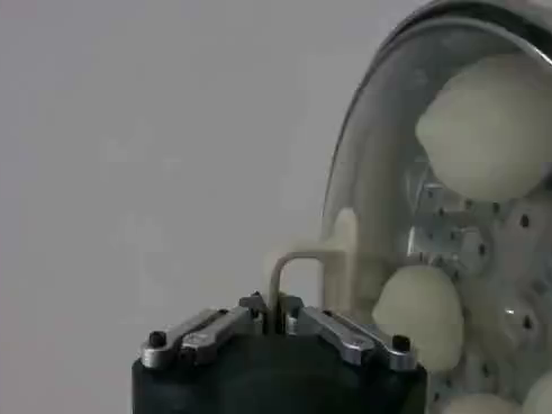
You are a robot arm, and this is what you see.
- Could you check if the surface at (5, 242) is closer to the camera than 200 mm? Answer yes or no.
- no
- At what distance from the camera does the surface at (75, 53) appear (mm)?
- Somewhere near 490 mm.
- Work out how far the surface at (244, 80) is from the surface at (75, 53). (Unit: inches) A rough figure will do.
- Somewhere around 9 in.
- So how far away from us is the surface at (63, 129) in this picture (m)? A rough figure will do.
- 0.50 m from the camera.
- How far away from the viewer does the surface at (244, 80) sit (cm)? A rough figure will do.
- About 51 cm from the camera.
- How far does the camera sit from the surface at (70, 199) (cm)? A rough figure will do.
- Depth: 50 cm.
